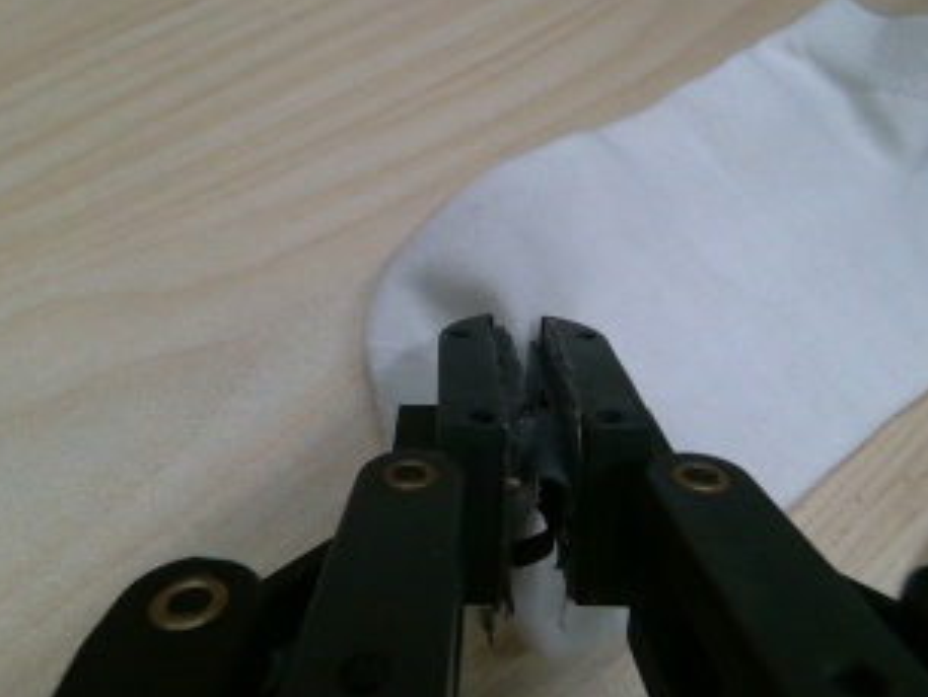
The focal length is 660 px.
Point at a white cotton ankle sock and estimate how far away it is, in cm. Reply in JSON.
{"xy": [783, 229], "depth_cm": 13.2}
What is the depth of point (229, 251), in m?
0.12
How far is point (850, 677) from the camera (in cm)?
4.8
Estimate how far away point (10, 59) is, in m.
0.14
